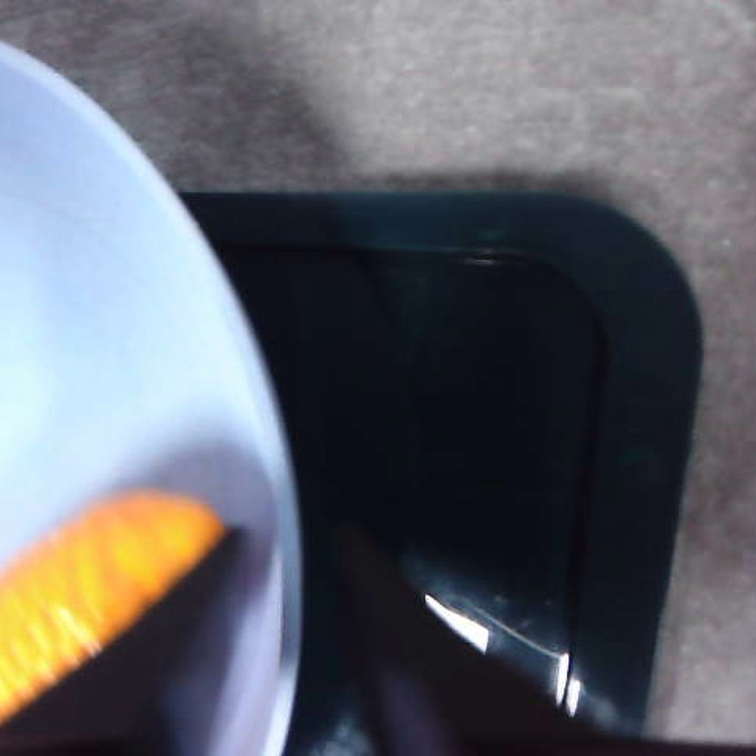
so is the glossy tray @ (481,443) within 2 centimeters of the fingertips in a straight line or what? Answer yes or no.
No.
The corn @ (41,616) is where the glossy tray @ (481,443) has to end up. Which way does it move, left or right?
Left.
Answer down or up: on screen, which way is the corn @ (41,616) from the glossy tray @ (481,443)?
Down.
